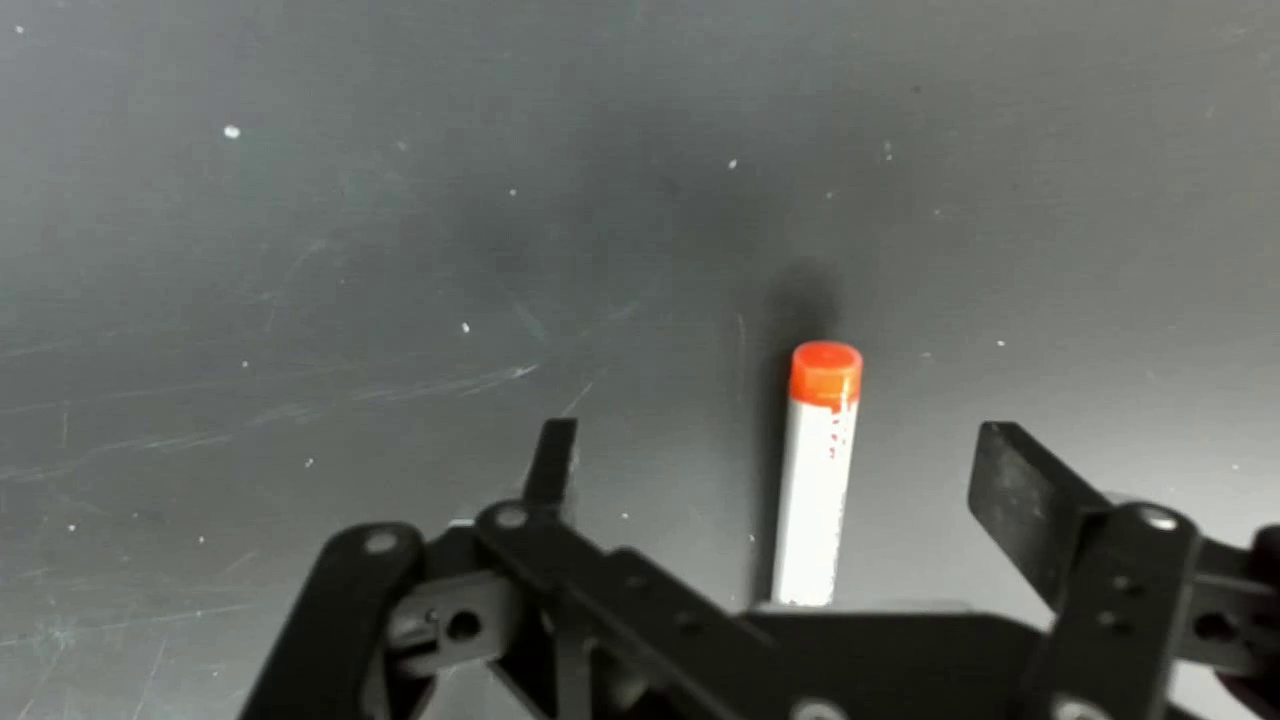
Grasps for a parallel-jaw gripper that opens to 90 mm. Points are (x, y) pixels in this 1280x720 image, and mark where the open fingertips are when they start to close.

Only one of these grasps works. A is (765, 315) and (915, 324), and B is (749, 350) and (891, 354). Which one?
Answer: B

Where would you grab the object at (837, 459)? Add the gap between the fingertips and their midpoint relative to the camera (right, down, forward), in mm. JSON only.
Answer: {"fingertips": [[736, 477], [871, 465]], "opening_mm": 37, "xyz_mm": [43, 29, 196]}

